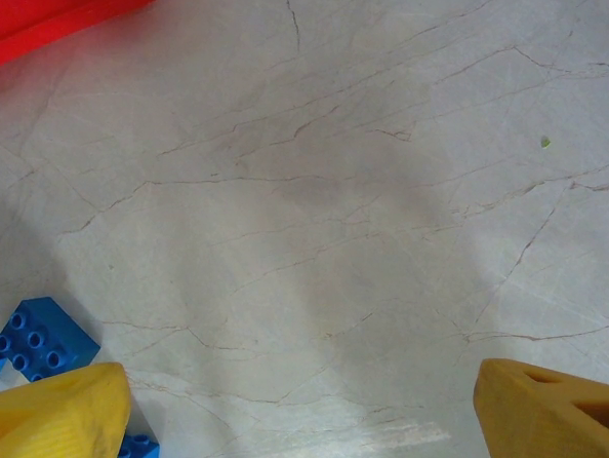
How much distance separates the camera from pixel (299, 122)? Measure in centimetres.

21.3 cm

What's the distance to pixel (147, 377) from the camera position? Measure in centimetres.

22.2 cm

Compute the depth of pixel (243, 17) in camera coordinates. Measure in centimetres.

22.4 cm

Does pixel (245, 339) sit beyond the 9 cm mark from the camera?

yes

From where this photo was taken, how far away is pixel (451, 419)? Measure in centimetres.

18.7 cm

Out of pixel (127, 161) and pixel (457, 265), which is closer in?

pixel (457, 265)

